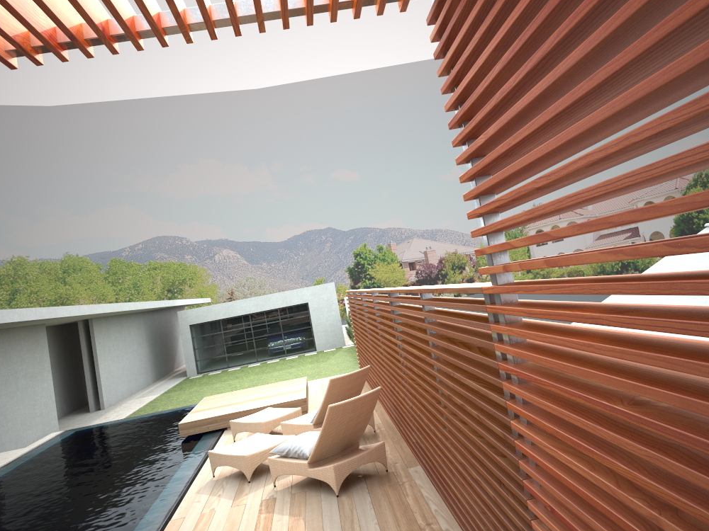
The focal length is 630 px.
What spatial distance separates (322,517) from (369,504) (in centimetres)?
41

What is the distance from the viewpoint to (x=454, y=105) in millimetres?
2786

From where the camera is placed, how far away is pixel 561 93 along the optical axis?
1862mm

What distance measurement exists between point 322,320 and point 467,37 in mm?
25252

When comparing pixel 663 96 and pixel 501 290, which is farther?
pixel 501 290

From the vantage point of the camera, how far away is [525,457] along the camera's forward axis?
2.85m

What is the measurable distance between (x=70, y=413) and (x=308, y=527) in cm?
1883

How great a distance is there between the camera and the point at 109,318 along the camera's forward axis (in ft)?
74.4

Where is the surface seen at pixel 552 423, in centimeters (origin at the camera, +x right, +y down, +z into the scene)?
(73, 58, 235)

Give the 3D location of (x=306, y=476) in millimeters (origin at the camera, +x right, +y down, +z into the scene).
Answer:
(-453, 1990, 6134)

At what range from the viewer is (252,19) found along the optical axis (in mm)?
2752

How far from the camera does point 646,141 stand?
137 centimetres

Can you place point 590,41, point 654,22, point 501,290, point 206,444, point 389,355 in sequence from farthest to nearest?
point 206,444
point 389,355
point 501,290
point 590,41
point 654,22

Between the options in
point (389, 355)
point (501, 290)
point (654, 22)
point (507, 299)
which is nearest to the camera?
point (654, 22)

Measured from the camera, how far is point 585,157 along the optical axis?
1.62 meters

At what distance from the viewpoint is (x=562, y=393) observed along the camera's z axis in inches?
84.0

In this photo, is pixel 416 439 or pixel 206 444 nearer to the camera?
pixel 416 439

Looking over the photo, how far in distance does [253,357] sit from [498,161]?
84.4 feet

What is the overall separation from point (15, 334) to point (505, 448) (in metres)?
15.3

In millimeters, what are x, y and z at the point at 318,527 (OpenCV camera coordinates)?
(-286, 2093, 5213)

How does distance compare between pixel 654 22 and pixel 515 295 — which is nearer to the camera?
pixel 654 22

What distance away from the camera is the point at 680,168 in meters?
1.24

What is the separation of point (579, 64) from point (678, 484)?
1.08m
